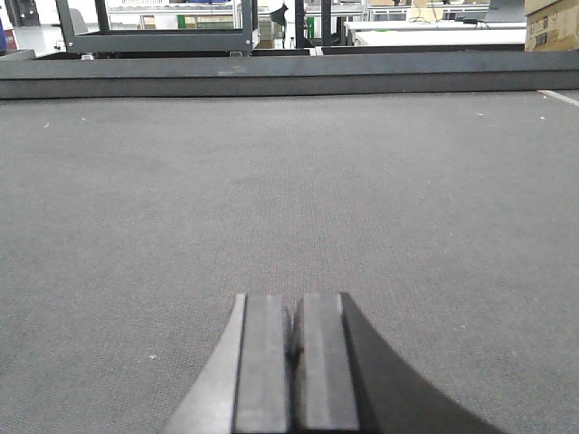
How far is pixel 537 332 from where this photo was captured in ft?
1.017

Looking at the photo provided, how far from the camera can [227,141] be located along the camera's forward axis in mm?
702

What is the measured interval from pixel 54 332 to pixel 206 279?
11.5cm

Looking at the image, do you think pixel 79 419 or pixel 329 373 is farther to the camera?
pixel 79 419

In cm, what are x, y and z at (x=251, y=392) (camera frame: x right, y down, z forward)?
(-0.7, 3.4, 8.0)

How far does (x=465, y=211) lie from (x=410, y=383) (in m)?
0.431

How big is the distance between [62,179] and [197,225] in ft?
0.732

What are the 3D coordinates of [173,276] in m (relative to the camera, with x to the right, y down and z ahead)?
(-0.098, 0.063, 0.380)

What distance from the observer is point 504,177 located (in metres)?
0.552

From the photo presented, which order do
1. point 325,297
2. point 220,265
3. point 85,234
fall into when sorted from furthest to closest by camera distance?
point 85,234, point 220,265, point 325,297

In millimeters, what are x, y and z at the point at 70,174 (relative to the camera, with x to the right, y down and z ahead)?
(-281, -35, 578)

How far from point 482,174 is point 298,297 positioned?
336 millimetres

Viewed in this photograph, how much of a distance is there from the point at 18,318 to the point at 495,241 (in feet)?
1.324

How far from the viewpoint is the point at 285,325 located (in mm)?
98

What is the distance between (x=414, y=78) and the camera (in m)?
0.949

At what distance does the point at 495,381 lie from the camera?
10.80 inches

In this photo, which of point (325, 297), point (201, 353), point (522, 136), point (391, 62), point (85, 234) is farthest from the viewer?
point (391, 62)

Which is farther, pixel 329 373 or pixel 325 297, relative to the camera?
pixel 325 297

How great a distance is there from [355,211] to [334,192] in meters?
0.053

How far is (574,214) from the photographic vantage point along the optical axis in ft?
1.514

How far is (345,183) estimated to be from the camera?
55.1cm

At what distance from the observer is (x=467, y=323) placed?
32.0 cm

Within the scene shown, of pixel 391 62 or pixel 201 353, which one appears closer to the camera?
pixel 201 353
